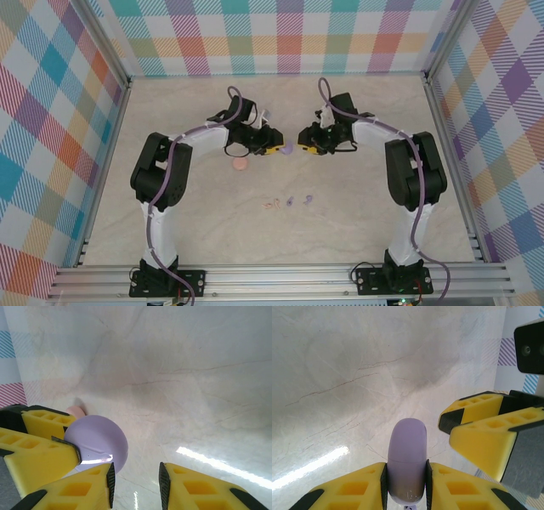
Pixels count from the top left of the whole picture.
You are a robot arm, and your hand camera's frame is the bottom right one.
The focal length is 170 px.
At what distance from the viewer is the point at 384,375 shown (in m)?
0.154

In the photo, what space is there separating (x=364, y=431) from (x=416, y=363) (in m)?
0.096

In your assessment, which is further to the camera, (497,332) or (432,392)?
(497,332)

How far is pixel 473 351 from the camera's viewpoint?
1.075 ft

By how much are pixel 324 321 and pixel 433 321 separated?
0.135 meters

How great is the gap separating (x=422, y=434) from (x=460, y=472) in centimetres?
2.6

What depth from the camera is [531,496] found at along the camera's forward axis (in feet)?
0.363

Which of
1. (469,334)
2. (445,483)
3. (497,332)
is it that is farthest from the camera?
(497,332)

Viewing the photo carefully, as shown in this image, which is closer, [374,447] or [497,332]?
[374,447]

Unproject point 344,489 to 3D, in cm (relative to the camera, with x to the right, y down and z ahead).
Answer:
(-2.5, 3.3, 6.8)

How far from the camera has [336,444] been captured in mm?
128

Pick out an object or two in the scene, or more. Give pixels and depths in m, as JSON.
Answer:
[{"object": "lilac case", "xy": [407, 446], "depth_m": 0.081}]

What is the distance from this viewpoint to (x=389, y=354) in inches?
6.05

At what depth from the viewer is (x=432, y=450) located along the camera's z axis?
0.874ft

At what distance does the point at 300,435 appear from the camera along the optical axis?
0.106 m

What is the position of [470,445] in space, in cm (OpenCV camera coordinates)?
(4.4, 2.5, 11.2)

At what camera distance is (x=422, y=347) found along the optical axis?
191 millimetres

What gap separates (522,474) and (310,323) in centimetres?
16.1
